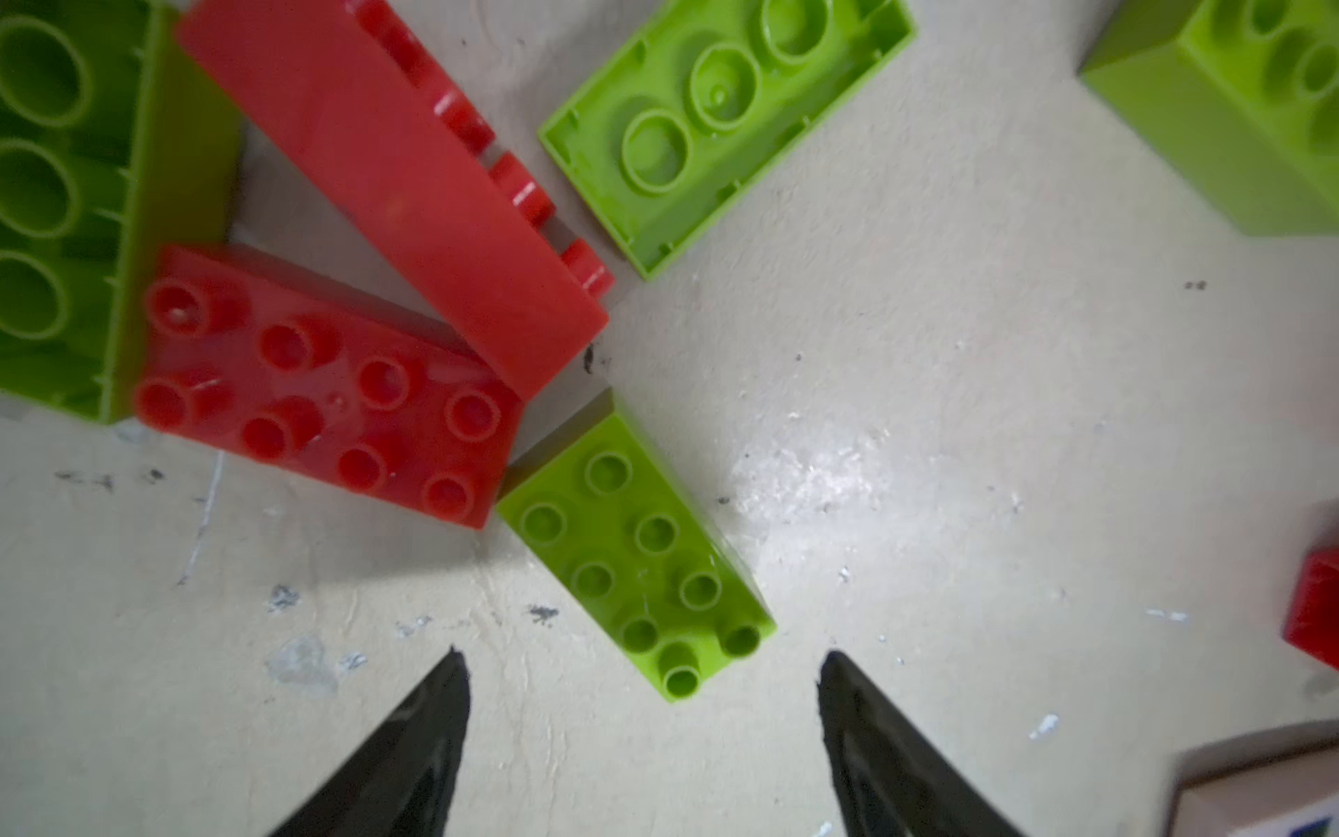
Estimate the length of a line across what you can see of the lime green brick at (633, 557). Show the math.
True size ≈ 3.1 cm
Endpoints: (579, 601), (696, 507)
Size in the image = √((696 - 579)² + (601 - 507)²) = 150 px
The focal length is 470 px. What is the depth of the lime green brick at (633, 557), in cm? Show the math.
Distance = focal length · true size / size in the image = 470 · 3.1 / 150 = 9.7 cm
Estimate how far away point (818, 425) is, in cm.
11.7
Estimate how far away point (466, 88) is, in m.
0.09
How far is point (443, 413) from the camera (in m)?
0.09
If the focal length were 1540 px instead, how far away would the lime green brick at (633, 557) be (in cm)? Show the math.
Distance = focal length · true size / size in the image = 1540 · 3.1 / 150 = 31.8 cm
